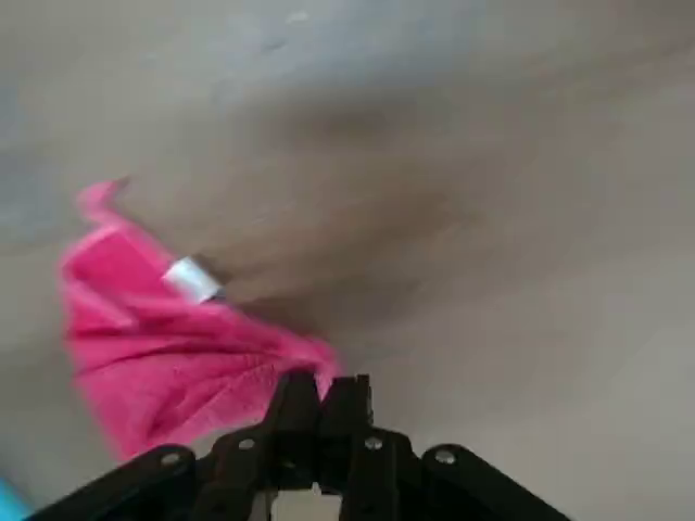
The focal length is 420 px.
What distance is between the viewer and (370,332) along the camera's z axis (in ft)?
0.896

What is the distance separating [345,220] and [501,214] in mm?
91

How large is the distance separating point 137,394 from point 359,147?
211mm

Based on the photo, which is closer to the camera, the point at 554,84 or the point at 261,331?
the point at 554,84

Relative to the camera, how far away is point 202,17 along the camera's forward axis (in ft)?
0.642

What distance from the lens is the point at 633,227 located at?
252 millimetres

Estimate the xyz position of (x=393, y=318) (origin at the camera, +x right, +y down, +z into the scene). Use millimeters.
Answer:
(27, 34, 270)

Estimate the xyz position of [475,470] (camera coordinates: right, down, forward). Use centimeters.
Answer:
(2.8, 4.6, 9.3)

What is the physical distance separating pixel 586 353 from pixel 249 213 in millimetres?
245

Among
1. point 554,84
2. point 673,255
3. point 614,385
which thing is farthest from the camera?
point 614,385

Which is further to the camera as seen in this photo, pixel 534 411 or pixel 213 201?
pixel 534 411

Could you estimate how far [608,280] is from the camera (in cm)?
26.7

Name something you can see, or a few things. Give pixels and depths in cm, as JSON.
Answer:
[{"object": "rag", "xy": [164, 347], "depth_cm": 26.3}]

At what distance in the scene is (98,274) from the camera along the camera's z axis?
24.9cm

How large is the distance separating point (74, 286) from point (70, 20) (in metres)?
0.142

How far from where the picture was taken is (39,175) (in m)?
0.221

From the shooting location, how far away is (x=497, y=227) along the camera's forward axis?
24.8 cm

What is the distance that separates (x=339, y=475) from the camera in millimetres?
112
